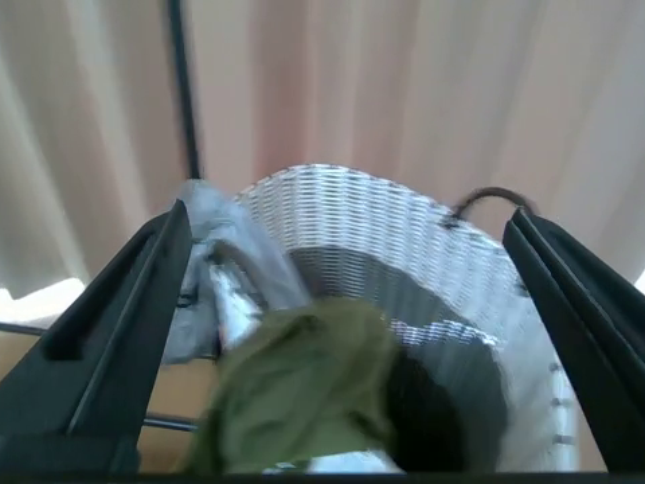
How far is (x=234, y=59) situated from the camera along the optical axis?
2.216 ft

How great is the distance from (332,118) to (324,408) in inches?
21.12

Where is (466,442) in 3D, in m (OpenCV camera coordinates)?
(0.209, 0.291, 0.630)

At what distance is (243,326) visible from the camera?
1.285 ft

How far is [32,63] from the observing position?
651 mm

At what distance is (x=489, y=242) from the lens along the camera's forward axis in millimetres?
513

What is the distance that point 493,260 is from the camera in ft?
1.677

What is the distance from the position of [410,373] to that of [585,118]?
516 millimetres

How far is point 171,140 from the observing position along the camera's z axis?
763 millimetres

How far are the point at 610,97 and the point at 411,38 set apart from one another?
1.106 feet

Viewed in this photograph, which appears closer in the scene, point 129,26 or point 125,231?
point 129,26

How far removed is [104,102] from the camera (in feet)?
2.330

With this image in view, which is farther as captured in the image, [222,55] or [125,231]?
[125,231]

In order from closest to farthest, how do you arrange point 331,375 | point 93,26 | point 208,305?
point 331,375, point 208,305, point 93,26

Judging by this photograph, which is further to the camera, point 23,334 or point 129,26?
point 23,334

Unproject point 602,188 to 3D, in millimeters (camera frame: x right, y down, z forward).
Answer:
(503, -95, 783)

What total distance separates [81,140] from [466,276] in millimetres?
655

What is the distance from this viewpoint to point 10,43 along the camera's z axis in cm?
63.8

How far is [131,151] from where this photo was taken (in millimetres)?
779

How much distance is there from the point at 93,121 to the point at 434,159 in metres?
0.593

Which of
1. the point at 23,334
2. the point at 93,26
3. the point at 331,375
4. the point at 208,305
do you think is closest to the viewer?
the point at 331,375

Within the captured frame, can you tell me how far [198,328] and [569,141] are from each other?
2.240 ft

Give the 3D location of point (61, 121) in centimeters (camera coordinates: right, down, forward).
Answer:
(-43.1, -19.8, 71.0)
